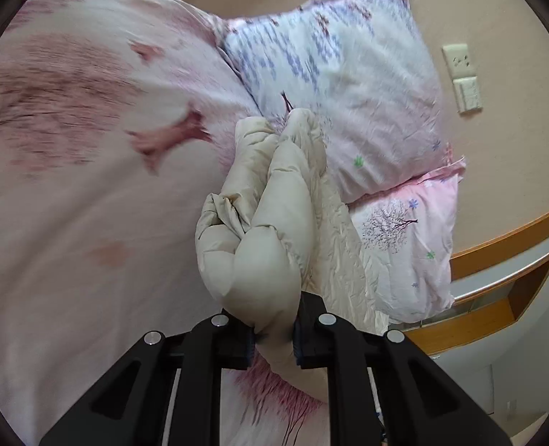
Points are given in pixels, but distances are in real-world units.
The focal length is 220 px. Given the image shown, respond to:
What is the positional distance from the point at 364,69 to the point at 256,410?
451 mm

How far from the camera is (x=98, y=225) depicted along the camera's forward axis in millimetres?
94

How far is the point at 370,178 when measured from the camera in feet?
1.307

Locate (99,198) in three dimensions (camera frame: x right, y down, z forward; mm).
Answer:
(-99, -14, 97)

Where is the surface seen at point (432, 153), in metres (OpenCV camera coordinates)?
(0.336, -0.148, 0.370)

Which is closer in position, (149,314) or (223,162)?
(149,314)

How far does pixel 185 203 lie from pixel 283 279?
0.367ft

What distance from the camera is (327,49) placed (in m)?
0.267

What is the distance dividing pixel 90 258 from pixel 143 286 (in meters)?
0.036

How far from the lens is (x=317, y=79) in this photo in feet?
0.939

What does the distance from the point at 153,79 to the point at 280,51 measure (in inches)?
8.56

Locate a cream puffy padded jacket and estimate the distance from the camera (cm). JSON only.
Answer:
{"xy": [265, 239], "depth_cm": 8.3}

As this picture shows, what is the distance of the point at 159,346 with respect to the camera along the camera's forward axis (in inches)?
2.38

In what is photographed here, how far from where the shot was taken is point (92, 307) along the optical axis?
79 millimetres

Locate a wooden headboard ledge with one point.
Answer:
[499,276]

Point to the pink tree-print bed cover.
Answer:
[78, 203]

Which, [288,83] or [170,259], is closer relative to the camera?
[170,259]

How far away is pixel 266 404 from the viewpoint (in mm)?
136

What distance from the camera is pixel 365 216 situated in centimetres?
46.9

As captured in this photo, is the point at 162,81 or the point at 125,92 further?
the point at 162,81
